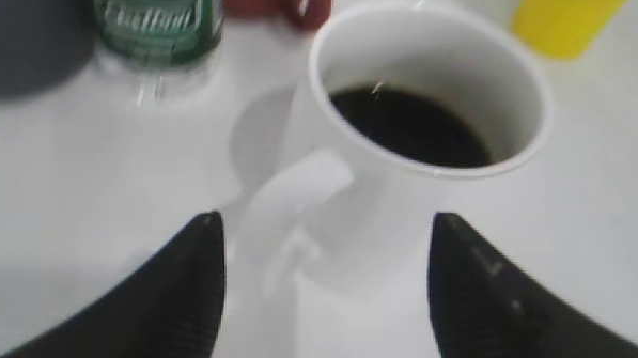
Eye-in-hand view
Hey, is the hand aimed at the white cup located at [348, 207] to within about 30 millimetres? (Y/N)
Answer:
Y
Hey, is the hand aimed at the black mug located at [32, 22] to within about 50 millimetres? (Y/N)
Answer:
N
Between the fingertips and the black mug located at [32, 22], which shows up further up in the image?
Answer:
the black mug located at [32, 22]
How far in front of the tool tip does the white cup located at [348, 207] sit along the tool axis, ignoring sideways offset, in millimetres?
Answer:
43 millimetres
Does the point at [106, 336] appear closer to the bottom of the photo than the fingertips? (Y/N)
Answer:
Y
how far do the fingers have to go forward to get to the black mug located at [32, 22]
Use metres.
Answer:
0.114 metres
